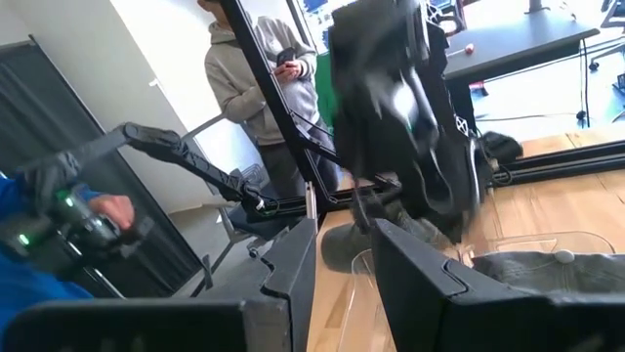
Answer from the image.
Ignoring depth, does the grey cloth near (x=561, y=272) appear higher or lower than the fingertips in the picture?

lower

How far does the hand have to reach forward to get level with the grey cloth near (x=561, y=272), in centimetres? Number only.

15.8

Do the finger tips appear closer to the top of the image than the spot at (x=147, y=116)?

no

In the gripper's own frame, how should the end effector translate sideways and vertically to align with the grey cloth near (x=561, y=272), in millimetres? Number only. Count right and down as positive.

(229, 141)

